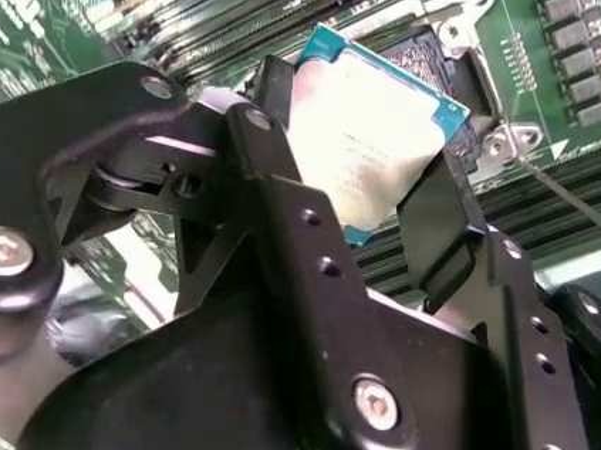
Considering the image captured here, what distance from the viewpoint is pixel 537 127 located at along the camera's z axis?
19.7 cm

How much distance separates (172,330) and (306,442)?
0.81 inches

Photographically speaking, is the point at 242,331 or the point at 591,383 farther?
the point at 591,383

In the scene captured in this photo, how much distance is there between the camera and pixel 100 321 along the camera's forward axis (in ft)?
0.955

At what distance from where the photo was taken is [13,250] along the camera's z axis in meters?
0.063

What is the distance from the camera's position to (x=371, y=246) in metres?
0.229

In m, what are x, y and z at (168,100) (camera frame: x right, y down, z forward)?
(-0.024, -0.023, 0.102)

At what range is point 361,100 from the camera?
13.9 centimetres

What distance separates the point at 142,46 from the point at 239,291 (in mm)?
127

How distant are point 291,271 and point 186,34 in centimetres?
13.2

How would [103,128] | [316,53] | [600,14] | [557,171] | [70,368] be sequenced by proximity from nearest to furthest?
[70,368]
[103,128]
[316,53]
[600,14]
[557,171]

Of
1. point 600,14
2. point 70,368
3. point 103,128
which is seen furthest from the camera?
point 600,14

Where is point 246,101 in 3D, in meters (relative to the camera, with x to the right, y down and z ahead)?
(-0.011, -0.025, 0.115)

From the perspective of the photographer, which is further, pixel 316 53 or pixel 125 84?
pixel 316 53

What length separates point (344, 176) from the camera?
5.88 inches

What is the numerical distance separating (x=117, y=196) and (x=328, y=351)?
53mm

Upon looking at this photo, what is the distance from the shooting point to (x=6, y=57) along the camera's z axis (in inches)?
7.61

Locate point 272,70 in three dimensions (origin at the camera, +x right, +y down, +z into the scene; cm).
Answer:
(-0.7, -3.7, 13.1)

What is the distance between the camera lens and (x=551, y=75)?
18.7 cm

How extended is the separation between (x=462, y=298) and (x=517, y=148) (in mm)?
107

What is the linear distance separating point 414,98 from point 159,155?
70mm

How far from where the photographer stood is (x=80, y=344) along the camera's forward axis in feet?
0.992

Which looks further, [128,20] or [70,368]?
[128,20]
